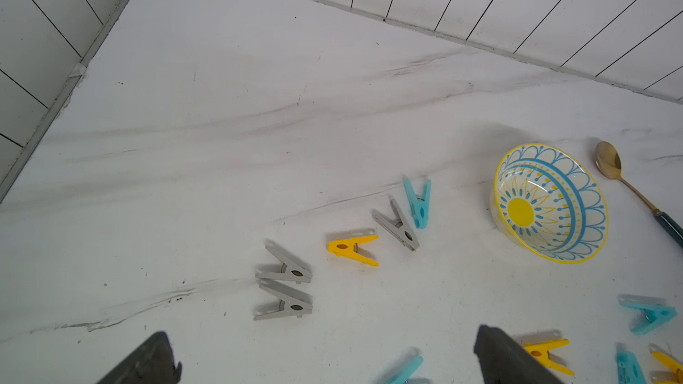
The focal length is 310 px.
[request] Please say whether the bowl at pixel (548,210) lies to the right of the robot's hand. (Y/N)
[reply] Y
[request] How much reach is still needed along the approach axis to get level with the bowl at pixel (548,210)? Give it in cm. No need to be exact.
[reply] 24 centimeters forward.
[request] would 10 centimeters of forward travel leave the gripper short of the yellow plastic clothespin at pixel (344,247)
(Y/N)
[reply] Y
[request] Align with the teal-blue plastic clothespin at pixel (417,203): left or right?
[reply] Going by the photo, right.
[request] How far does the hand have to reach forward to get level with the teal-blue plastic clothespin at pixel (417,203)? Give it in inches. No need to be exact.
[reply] That'd be 9 inches.
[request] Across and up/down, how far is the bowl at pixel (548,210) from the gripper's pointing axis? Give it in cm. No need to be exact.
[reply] Go 27 centimeters right and 12 centimeters down.
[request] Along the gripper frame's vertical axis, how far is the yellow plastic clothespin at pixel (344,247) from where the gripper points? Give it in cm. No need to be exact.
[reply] Move 13 centimeters down.
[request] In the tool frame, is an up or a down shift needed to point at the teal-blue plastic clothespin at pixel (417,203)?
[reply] Move down.
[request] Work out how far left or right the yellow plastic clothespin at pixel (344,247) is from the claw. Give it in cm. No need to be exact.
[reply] 3 centimeters right, more or less.
